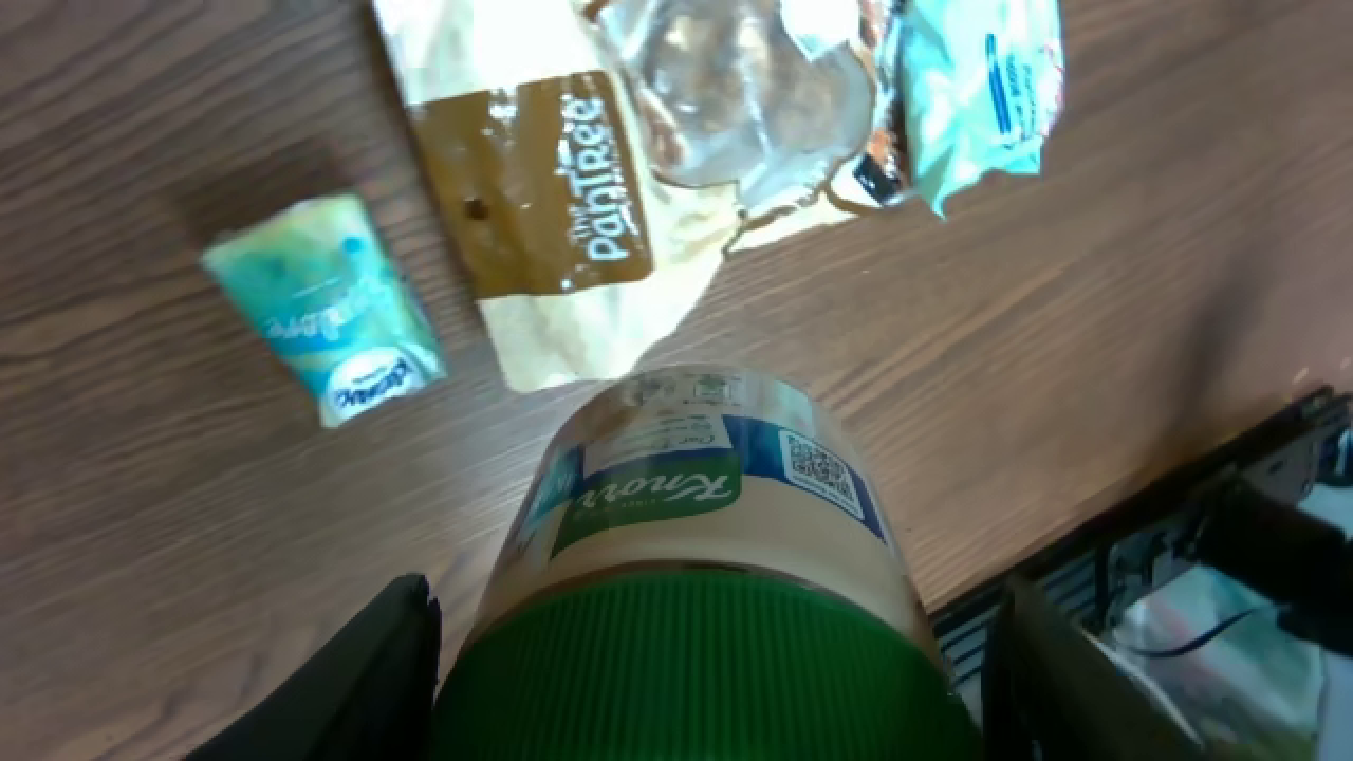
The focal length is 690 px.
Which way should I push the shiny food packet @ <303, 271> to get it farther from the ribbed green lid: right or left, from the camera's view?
left

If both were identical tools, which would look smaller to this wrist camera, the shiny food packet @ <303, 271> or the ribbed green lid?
the shiny food packet

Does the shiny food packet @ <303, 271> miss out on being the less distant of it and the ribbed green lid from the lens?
yes

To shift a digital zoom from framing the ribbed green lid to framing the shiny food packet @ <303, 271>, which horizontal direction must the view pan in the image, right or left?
left

